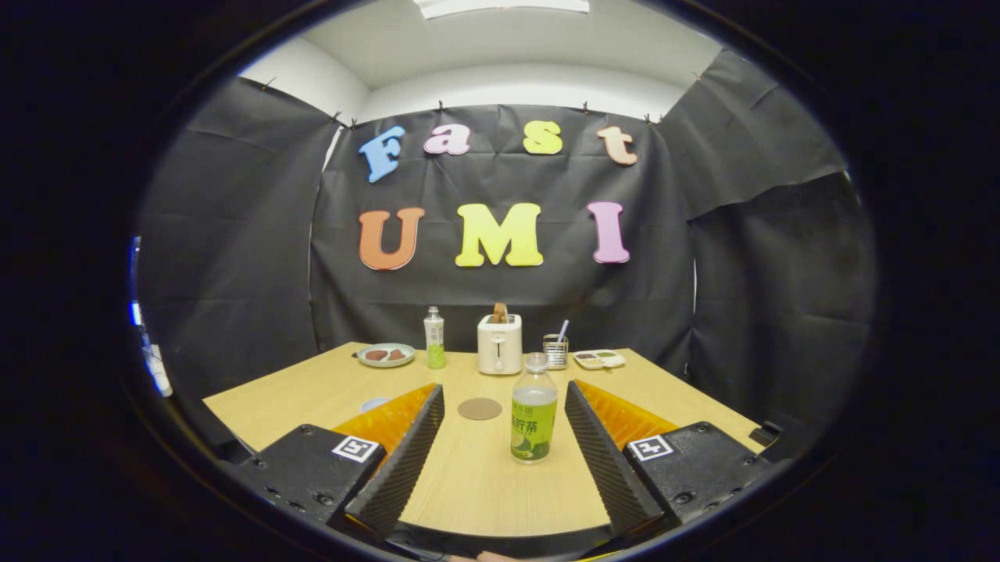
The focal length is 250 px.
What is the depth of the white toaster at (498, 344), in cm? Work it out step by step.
Real span ≈ 11.7 cm
Edges: (478, 344), (521, 344)
Apparent span = 521 − 478 = 43 px
Distance = focal length × real span ÷ apparent span = 250 × 11.7 ÷ 43 = 68.0 cm
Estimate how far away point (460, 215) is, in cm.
99.0
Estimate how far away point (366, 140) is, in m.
0.994
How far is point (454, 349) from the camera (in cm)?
94.1
